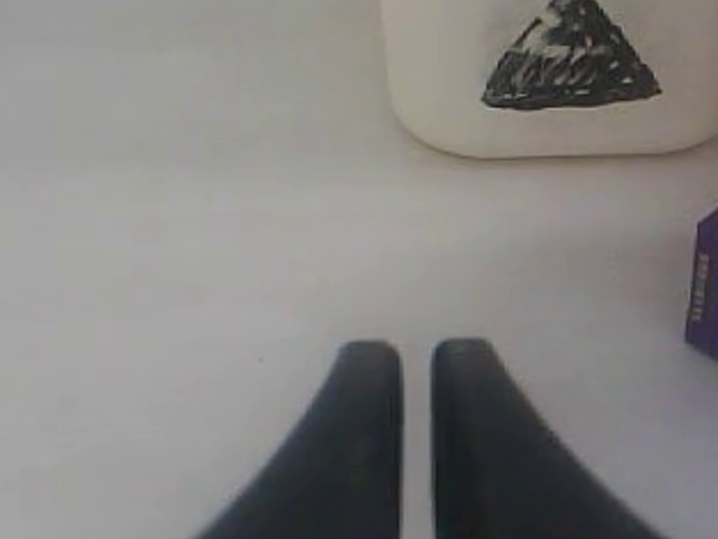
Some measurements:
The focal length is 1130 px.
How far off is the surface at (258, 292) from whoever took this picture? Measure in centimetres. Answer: 43.1 centimetres.
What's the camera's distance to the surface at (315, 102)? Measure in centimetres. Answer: 54.0 centimetres.
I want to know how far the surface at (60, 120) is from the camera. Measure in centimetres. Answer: 53.9 centimetres.
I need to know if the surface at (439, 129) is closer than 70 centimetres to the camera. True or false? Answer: True.
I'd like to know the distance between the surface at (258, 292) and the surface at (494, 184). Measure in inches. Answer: 4.5 inches.
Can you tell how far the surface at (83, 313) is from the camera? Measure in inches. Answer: 16.8 inches.
